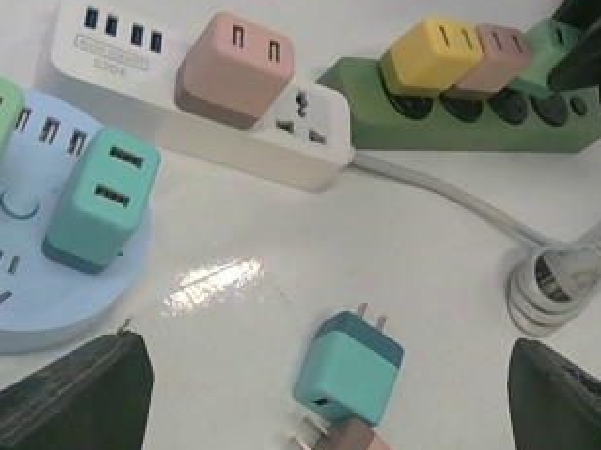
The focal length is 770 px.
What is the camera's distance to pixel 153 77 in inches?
14.37

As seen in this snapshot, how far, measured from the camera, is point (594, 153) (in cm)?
59.2

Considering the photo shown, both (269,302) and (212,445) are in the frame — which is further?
(269,302)

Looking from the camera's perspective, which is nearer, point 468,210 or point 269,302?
point 269,302

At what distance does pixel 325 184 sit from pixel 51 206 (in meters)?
0.165

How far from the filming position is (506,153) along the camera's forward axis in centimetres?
53.1

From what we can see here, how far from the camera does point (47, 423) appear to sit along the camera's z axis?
0.332 ft

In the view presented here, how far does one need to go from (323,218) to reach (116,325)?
135 mm

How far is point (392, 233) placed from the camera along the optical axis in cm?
44.5

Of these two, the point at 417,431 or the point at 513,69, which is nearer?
the point at 417,431

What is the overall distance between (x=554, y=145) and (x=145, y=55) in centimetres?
31.4

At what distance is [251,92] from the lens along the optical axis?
35.3cm

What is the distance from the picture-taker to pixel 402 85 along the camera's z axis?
0.437 metres

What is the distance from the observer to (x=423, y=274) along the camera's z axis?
444 mm

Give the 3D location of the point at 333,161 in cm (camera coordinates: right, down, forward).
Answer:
(1.8, -3.3, 40.2)

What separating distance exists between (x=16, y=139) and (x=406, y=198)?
0.229m

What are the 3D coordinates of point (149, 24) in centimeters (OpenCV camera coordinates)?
(-7.2, -9.6, 37.7)

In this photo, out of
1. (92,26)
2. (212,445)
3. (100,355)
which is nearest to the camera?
(100,355)

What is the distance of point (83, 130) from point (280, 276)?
0.120 m

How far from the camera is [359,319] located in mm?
373

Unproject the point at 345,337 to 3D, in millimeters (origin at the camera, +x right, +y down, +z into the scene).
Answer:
(22, 54, 364)

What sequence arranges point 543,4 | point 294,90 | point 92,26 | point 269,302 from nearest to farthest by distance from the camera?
point 92,26, point 269,302, point 294,90, point 543,4

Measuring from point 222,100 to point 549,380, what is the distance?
26.6 cm
